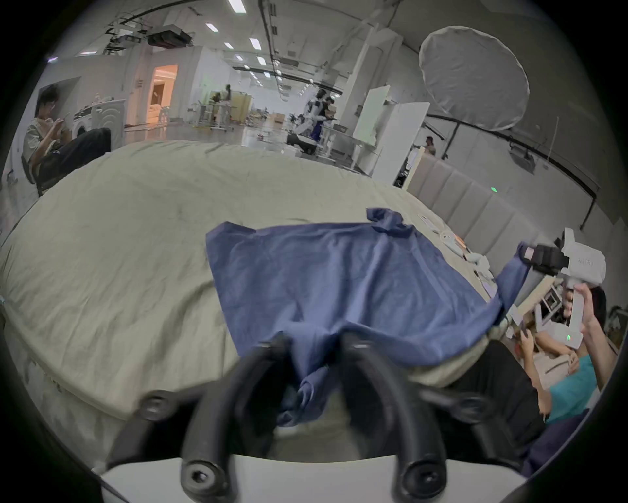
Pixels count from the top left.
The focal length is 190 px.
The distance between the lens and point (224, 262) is 0.245m.
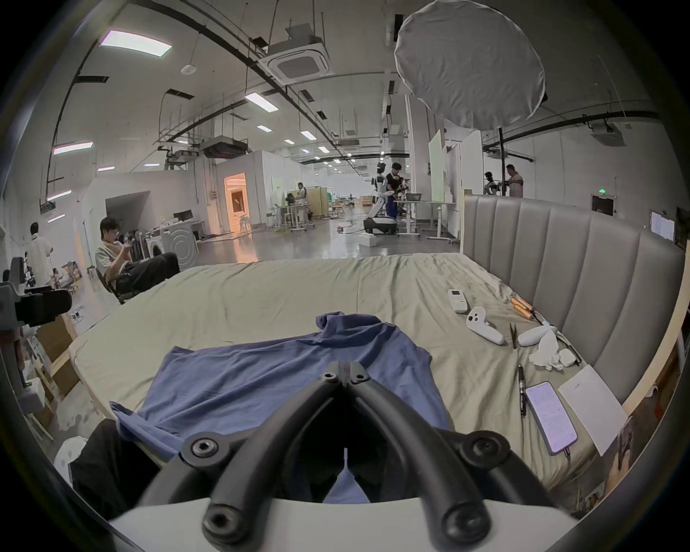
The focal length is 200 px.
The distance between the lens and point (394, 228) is 4.137m.
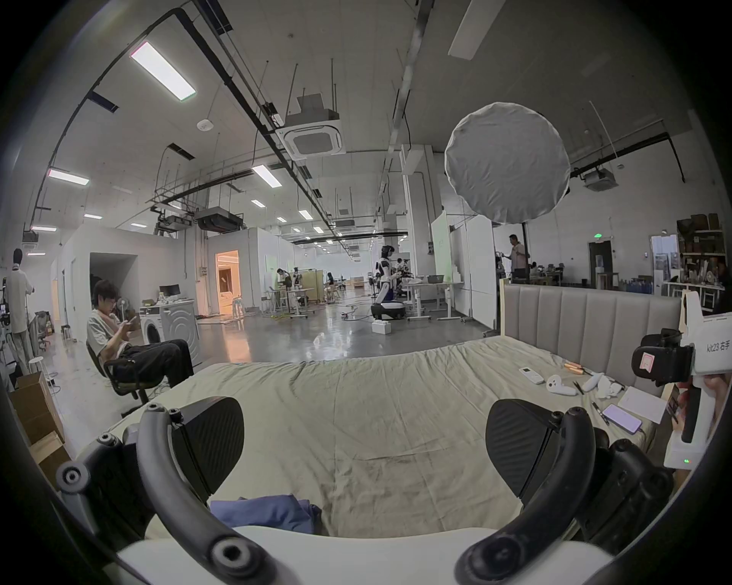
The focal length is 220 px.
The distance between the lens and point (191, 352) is 2.077m.
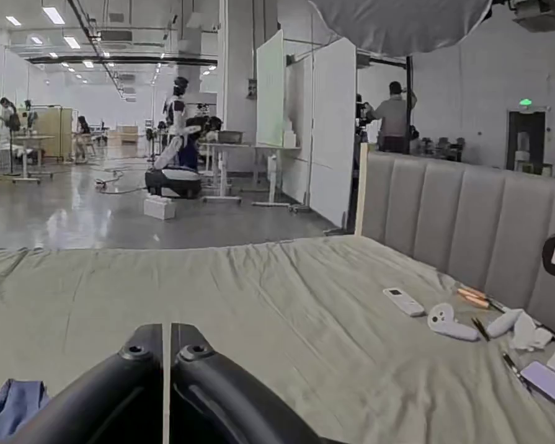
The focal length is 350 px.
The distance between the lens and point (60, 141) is 5.773m.
